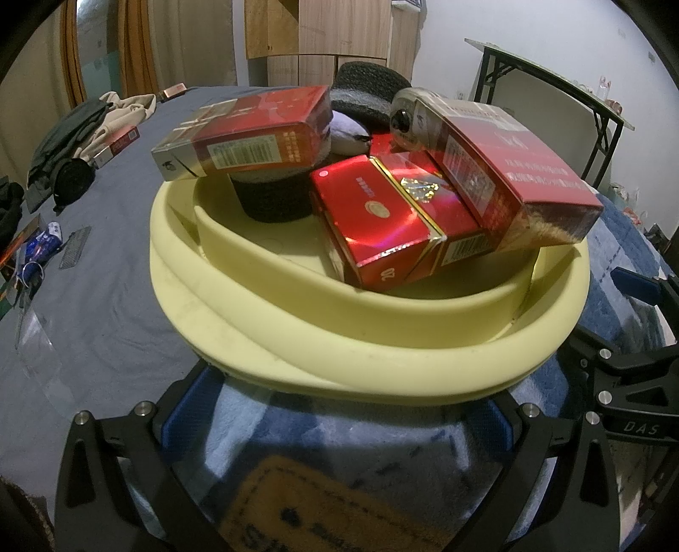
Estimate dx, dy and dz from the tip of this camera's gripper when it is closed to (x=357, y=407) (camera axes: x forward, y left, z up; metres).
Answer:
(-0.042, -0.008, -0.013)

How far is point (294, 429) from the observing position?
0.273ft

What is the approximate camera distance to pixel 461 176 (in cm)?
7.6

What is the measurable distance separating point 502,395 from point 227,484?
0.10 m

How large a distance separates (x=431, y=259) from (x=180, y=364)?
108mm

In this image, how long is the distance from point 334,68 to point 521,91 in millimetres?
1243

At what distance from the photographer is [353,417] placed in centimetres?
8.6

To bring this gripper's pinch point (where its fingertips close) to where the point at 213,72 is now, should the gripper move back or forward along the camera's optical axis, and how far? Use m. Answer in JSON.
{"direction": "forward", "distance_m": 1.220}

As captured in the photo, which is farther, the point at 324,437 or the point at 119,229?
the point at 119,229

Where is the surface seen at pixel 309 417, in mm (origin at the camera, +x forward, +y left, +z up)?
(86, 10, -51)

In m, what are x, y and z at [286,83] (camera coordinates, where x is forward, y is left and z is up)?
(1.580, 0.381, 1.500)

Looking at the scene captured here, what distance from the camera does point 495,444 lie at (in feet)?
0.20

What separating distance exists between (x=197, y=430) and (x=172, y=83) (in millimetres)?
2086

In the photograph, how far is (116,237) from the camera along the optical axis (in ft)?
0.46

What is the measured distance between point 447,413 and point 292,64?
2.14m

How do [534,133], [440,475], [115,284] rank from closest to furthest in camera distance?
[440,475] < [115,284] < [534,133]

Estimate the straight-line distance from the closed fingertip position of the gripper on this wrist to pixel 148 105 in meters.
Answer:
0.56

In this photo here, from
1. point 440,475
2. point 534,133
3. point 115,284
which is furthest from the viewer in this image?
point 534,133

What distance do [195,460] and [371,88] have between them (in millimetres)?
228

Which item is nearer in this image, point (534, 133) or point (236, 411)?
point (236, 411)

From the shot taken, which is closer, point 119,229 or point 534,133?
point 119,229

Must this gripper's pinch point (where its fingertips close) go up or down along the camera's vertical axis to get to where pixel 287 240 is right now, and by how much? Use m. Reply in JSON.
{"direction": "up", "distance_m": 0.052}

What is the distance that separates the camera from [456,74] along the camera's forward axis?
122.1 centimetres

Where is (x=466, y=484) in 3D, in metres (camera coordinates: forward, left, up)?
(0.067, -0.050, -0.079)

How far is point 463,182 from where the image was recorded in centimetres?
7.6

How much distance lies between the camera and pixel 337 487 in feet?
0.23

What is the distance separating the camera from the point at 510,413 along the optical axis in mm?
61
